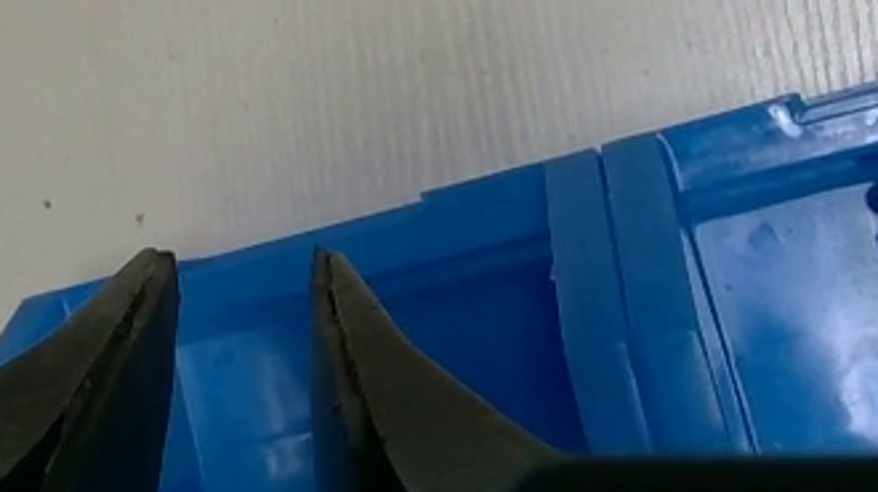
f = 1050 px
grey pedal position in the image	Not visible.
